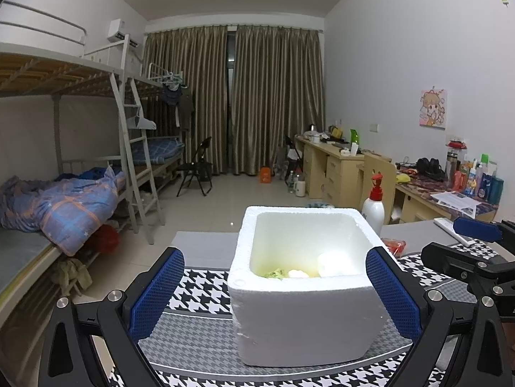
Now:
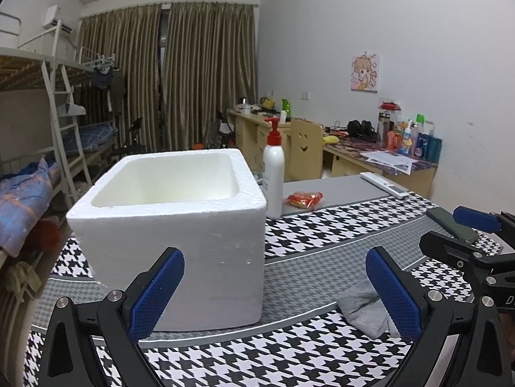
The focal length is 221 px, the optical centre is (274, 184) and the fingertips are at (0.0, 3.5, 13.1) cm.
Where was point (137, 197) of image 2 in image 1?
[266, 252]
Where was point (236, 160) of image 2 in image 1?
[362, 224]
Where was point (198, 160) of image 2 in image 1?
[323, 219]
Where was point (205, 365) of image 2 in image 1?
out of view
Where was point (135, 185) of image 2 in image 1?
[264, 240]
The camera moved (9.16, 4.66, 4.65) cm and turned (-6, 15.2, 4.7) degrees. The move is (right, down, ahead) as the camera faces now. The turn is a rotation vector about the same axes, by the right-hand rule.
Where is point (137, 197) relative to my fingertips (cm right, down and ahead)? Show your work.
Same point in image 1: (266, 252)
Lens distortion: too large to triangulate
Depth by eye ≈ 26.1 cm
Right of the camera ≈ -18.8 cm
Down from the camera ≈ 1.8 cm
Offset = (right, down, depth) − fingertips = (-18.8, 1.8, 26.1) − (0.0, 3.5, 13.1) = (-18.8, -1.7, 13.0) cm
Is that point where the fingertips would close? no
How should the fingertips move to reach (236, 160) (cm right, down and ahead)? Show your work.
Same point in image 1: (362, 224)
Lens distortion: too large to triangulate
Depth by eye ≈ 26.1 cm
Right of the camera = (x − centre x) × depth / focal length = (236 − 274) × 26.1 / 221 = -4.5 cm
Down from the camera = (y − centre y) × depth / focal length = (160 − 184) × 26.1 / 221 = -2.8 cm
Offset = (right, down, depth) − fingertips = (-4.5, -2.8, 26.1) − (0.0, 3.5, 13.1) = (-4.5, -6.3, 13.0) cm
Is that point where the fingertips would close? no
